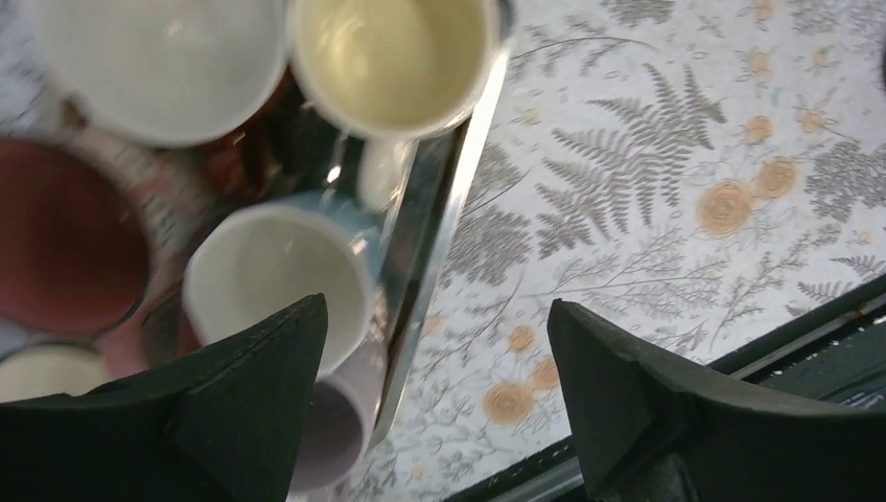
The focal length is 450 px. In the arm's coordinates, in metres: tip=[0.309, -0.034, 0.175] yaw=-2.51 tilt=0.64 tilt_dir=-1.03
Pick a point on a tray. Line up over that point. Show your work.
Tray: pixel (460, 199)
Where the gripper would land: (425, 227)
Gap right in the image ≈ 0.024 m
Gap up in the image ≈ 0.019 m
Image right, in the arm's axes = (cos(yaw), sin(yaw)) = (cos(-2.51), sin(-2.51)) = (-0.807, -0.590)
Image up, in the arm's axes = (-sin(yaw), cos(yaw)) = (0.590, -0.807)
Move = gap right * image right + gap up * image up = 0.024 * (-0.807, -0.590) + 0.019 * (0.590, -0.807) = (-0.008, -0.029) m
Target = tip + move = (0.309, -0.034) + (-0.008, -0.029) = (0.301, -0.063) m
Distance to move = sqrt((-0.008)^2 + (-0.029)^2) = 0.030 m
Lined up before moving (within 0.02 m)? 0.030 >= 0.02, so no
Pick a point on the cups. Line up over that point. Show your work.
Cups: pixel (277, 277)
Where the gripper would land: (425, 227)
Gap right in the image ≈ -0.071 m
Gap up in the image ≈ -0.006 m
Image right, in the arm's axes = (cos(yaw), sin(yaw)) = (cos(-2.51), sin(-2.51)) = (-0.807, -0.590)
Image up, in the arm's axes = (-sin(yaw), cos(yaw)) = (0.590, -0.807)
Move = gap right * image right + gap up * image up = -0.071 * (-0.807, -0.590) + (-0.006) * (0.590, -0.807) = (0.054, 0.047) m
Target = tip + move = (0.309, -0.034) + (0.054, 0.047) = (0.363, 0.013) m
Distance to move = sqrt(0.054^2 + 0.047^2) = 0.072 m
Lined up before moving (within 0.02 m)? 0.072 >= 0.02, so no
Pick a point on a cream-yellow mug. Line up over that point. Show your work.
Cream-yellow mug: pixel (393, 58)
Where the gripper would land: (425, 227)
Gap right in the image ≈ -0.019 m
Gap up in the image ≈ 0.106 m
Image right, in the arm's axes = (cos(yaw), sin(yaw)) = (cos(-2.51), sin(-2.51)) = (-0.807, -0.590)
Image up, in the arm's axes = (-sin(yaw), cos(yaw)) = (0.590, -0.807)
Move = gap right * image right + gap up * image up = -0.019 * (-0.807, -0.590) + 0.106 * (0.590, -0.807) = (0.078, -0.074) m
Target = tip + move = (0.309, -0.034) + (0.078, -0.074) = (0.387, -0.108) m
Distance to move = sqrt(0.078^2 + (-0.074)^2) = 0.108 m
Lined up before moving (within 0.02 m)? 0.108 >= 0.02, so no
